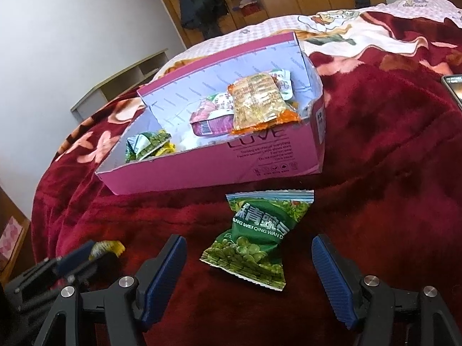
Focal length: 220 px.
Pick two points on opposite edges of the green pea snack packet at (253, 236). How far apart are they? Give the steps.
Actual size ~ 5.9 cm
Endpoints: (240, 277), (270, 190)
Size in the image = sqrt((270 - 240)**2 + (277 - 190)**2) = 92 px
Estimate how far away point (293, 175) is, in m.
0.177
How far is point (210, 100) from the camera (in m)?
0.276
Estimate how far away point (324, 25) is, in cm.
67.0
